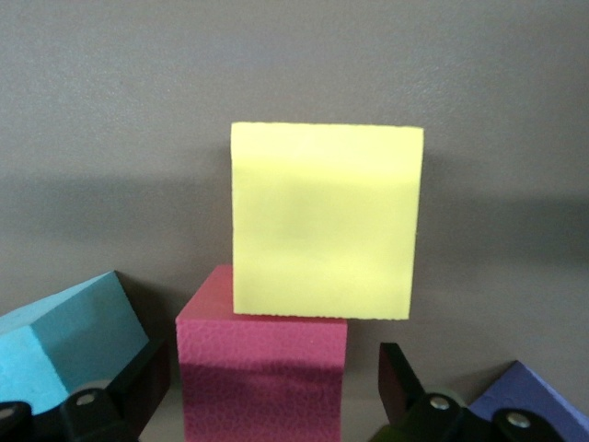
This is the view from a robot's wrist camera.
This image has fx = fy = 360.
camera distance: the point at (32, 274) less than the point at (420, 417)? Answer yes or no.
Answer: no
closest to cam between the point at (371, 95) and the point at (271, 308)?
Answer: the point at (271, 308)
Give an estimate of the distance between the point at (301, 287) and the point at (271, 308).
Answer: 0.5 inches
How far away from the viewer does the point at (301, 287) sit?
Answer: 4.6 inches
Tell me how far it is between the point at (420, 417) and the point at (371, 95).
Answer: 5.1 inches
